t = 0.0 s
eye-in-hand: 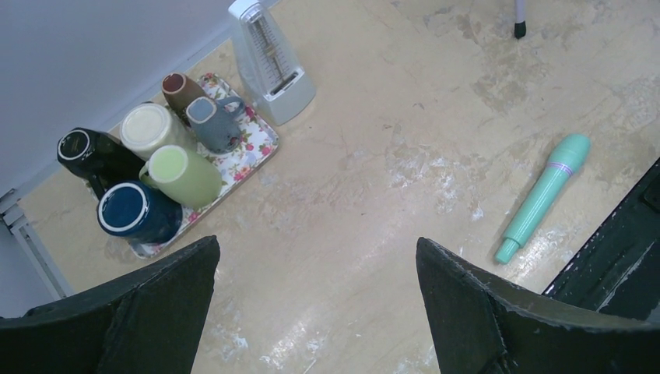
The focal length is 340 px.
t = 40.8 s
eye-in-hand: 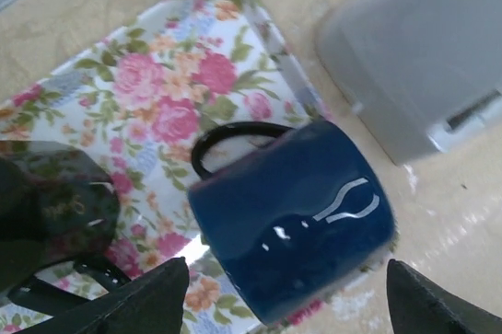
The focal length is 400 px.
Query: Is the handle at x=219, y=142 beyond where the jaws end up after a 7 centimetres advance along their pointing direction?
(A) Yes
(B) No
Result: (A) Yes
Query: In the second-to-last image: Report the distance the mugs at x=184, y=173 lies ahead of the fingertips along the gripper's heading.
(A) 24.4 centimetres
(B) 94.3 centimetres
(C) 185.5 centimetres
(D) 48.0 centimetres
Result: (A) 24.4 centimetres
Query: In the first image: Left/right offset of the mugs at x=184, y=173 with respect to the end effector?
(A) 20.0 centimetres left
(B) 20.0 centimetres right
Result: (A) 20.0 centimetres left
